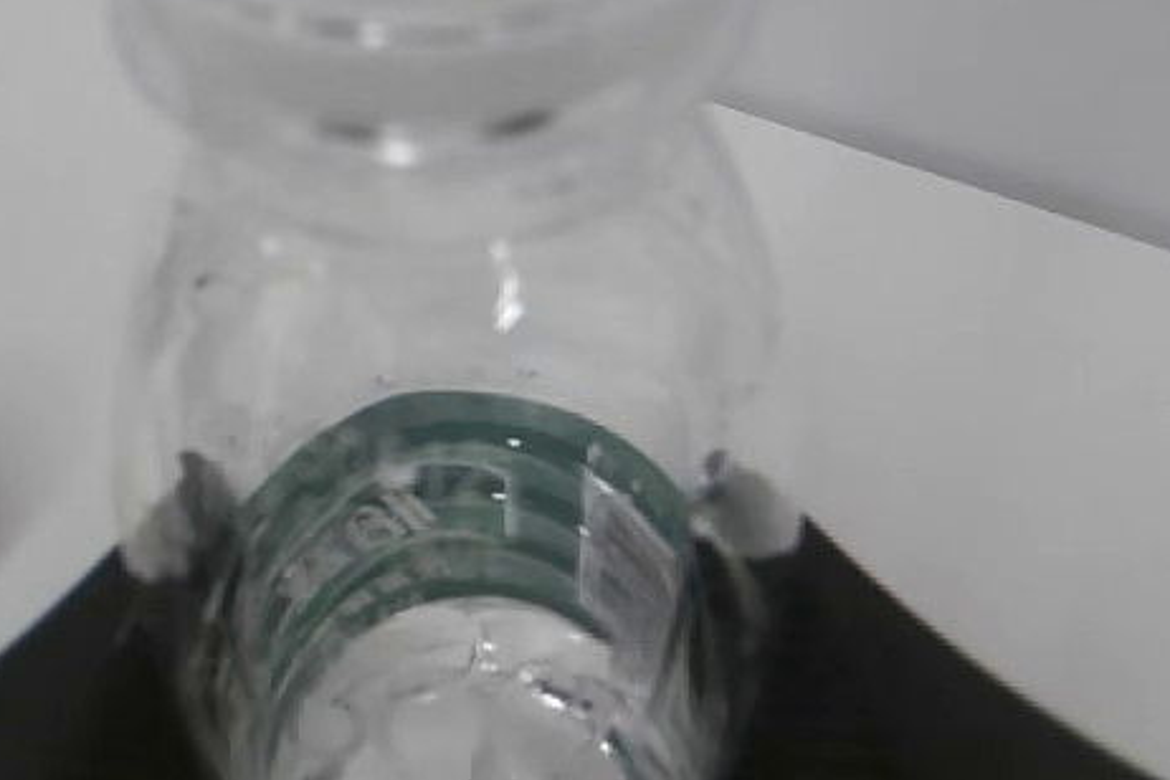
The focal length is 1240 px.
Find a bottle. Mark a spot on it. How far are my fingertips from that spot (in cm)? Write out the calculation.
Where the fingertips would meet: pixel (464, 549), depth ≈ 12.1 cm
Bottle: pixel (507, 54), depth ≈ 42.7 cm
Ahead = object depth − fingertip depth = 42.7 − 12.1 = 30.6 cm
Right of the fingertips ≈ 1.2 cm
Down from the fingertips ≈ -10.6 cm
Straight-line distance = √(ahead² + right² + down²) = √(30.6² + 1.2² + (-10.6)²) = 32.4 cm
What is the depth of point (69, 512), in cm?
36.5
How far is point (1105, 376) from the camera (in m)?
0.38
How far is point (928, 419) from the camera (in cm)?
37.6
